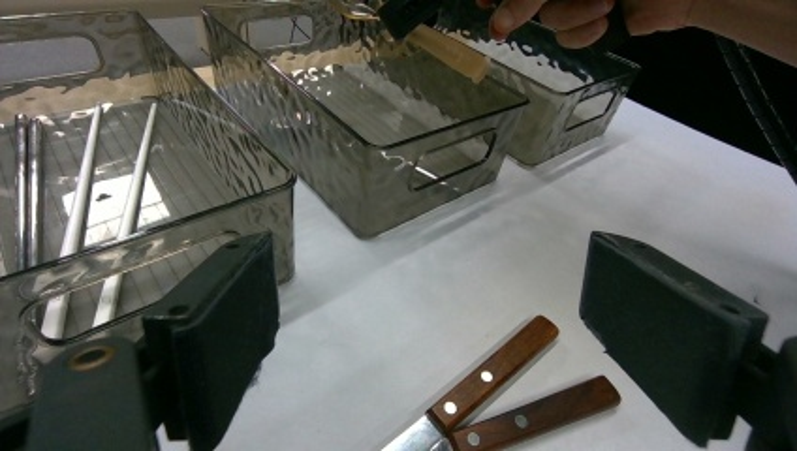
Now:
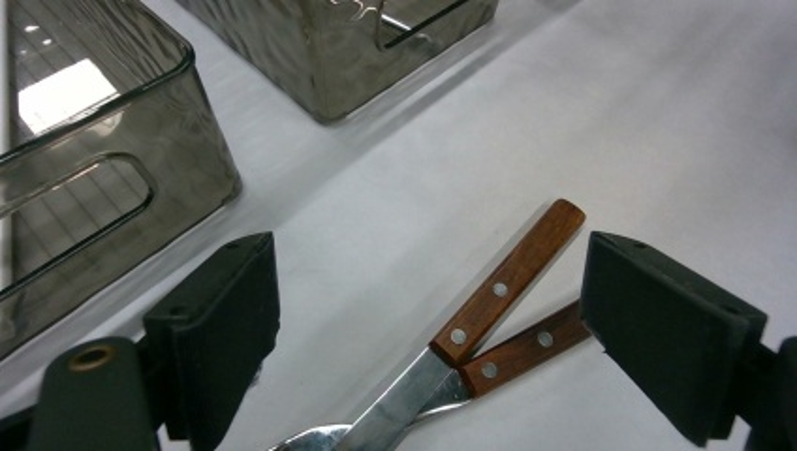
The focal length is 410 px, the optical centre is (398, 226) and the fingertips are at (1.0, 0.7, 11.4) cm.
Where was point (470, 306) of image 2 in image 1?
[462, 386]
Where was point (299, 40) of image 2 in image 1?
[356, 177]
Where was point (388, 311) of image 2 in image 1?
[395, 383]
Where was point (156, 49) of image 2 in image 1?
[265, 173]
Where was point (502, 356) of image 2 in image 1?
[485, 429]
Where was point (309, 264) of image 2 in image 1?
[336, 338]
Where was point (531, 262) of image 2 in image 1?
[513, 358]
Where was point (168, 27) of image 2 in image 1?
[282, 160]
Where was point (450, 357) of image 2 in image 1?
[442, 424]
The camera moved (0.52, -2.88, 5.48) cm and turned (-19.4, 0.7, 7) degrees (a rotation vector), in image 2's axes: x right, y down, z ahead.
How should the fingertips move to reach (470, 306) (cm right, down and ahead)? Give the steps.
In image 1: (462, 386)
Lens distortion: small
Corrected for the turn = (462, 386) rotated by (19.4, -0.7, -7) degrees = (462, 232)
Shift in y = 232 - 306 = -74 px
Pixels from centre = 232 - 226 = 6 px
Depth = (focal length × move down - pixels from centre × move ahead) / shift = (410 × (-2.88) - 6 × 5.48) / (-74) = (-1180.8 - 32.88) / (-74) = -1213.68 / (-74) = 16.4 cm
Right of the camera = (x - centre x) × depth / focal length = (470 - 398) × 16.4 / 410 = 2.9 cm
Down from the camera = (y - centre y) × depth / focal length = (306 - 226) × 16.4 / 410 = 3.2 cm
From the fingertips = (right, down, depth) - fingertips = (2.9, 3.2, 16.4) - (1.0, 0.7, 11.4) = (1.9, 2.5, 5.0) cm
If I closed now, would that point be between the fingertips? no
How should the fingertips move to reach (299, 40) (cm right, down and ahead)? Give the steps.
In image 1: (356, 177)
Lens distortion: small
Corrected for the turn = (356, 177) rotated by (19.4, -0.7, -7) degrees = (331, 31)
Shift in x = 331 - 299 = 32 px
Pixels from centre = 331 - 398 = -67 px
Depth = (focal length × move right - pixels from centre × move ahead) / shift = (410 × 0.52 - (-67) × 5.48) / 32 = (213.2 - (-367.16)) / 32 = 580.36 / 32 = 18.1 cm
Right of the camera = (x - centre x) × depth / focal length = (299 - 398) × 18.1 / 410 = -4.4 cm
Down from the camera = (y - centre y) × depth / focal length = (40 - 226) × 18.1 / 410 = -8.2 cm
From the fingertips = (right, down, depth) - fingertips = (-4.4, -8.2, 18.1) - (1.0, 0.7, 11.4) = (-5.4, -8.9, 6.7) cm
If I closed now, would that point be between the fingertips? no
